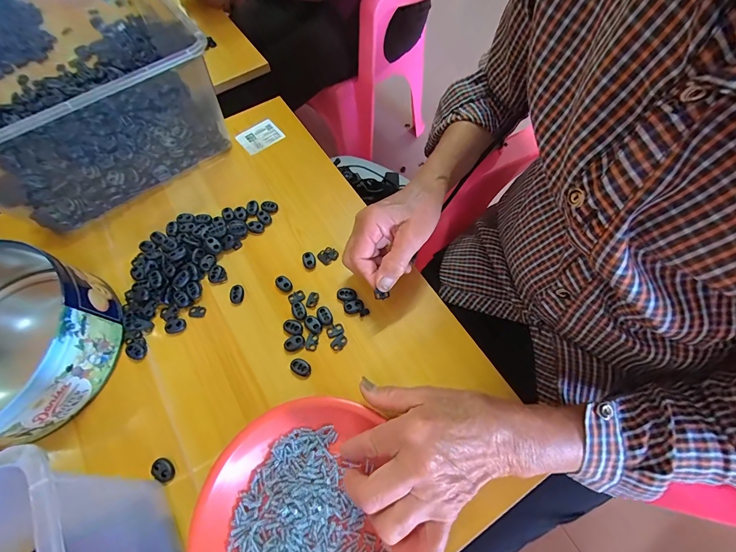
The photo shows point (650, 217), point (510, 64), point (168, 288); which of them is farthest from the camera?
point (168, 288)

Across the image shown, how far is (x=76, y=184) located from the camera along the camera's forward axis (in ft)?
1.313

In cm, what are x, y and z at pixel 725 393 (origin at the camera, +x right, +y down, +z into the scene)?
(27.4, 9.0, 25.2)

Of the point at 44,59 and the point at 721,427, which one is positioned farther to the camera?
the point at 44,59

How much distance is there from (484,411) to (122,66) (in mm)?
693

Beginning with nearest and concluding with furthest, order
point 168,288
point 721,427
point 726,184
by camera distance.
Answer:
point 726,184, point 721,427, point 168,288

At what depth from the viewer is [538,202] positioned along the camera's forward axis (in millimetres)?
340

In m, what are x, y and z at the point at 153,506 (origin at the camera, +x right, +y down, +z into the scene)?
(-0.187, 0.201, 0.287)

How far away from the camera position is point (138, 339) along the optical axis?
0.357m

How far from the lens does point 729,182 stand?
0.552 feet

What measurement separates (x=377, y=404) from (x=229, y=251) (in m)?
0.253

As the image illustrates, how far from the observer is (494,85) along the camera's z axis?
15.08 inches

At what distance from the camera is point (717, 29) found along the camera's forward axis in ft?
0.472

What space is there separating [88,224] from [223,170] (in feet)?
0.589

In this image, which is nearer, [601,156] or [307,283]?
[601,156]

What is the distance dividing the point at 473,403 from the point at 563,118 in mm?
224

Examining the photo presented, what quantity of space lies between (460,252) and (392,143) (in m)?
0.748

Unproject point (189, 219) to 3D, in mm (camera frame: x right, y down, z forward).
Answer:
(-226, -72, 417)

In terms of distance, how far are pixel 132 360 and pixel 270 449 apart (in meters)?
0.177

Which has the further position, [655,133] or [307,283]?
[307,283]

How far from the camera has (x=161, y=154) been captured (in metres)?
0.441

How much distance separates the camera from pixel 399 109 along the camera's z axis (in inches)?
40.43

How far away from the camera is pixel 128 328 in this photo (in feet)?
1.179
